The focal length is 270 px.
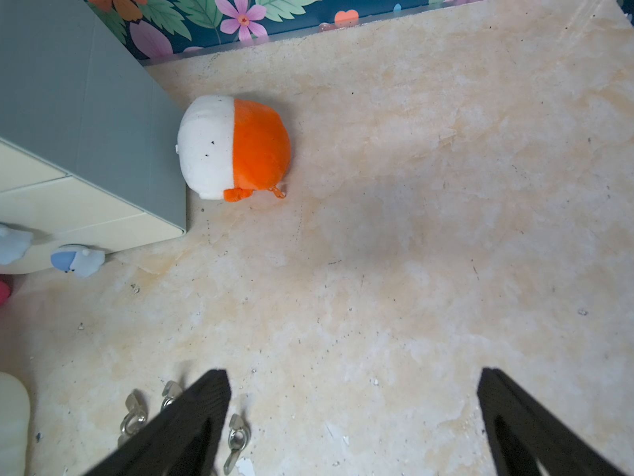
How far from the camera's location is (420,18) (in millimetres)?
313

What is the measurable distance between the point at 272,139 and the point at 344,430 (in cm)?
23.2

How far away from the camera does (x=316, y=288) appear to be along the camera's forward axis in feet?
0.789

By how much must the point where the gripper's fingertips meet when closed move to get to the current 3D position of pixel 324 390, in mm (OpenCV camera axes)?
(-2, 65, 121)

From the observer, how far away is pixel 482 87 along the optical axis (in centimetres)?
27.2

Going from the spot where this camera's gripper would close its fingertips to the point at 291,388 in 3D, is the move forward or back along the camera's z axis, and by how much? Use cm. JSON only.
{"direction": "forward", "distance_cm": 12.6}

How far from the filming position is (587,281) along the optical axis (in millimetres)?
203

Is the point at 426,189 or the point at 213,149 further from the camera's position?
the point at 426,189

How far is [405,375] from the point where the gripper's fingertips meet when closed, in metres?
0.139

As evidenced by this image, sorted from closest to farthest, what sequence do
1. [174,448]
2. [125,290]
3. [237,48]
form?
[174,448] → [125,290] → [237,48]

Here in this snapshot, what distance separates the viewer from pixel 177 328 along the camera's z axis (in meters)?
0.253

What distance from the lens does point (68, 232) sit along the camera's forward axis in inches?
8.99

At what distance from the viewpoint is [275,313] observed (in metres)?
0.241

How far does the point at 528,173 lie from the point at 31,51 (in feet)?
1.211

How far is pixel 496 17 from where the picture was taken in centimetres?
29.6

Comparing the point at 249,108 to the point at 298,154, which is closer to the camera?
the point at 249,108

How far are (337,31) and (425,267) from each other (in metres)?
0.289

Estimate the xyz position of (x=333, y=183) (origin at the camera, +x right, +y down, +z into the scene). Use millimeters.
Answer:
(18, -52, 267)

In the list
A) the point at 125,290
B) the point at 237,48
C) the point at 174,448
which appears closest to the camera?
the point at 174,448

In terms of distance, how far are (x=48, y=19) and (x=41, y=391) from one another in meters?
0.271

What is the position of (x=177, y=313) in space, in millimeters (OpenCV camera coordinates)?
(-125, 64, 256)

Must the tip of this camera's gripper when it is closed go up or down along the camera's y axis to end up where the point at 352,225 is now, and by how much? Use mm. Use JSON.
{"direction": "up", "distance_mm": 61}

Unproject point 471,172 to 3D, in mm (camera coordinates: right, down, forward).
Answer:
(152, -60, 246)

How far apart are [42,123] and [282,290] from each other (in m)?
0.179

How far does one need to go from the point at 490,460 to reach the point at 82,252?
35.4cm

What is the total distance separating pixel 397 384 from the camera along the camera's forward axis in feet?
0.682
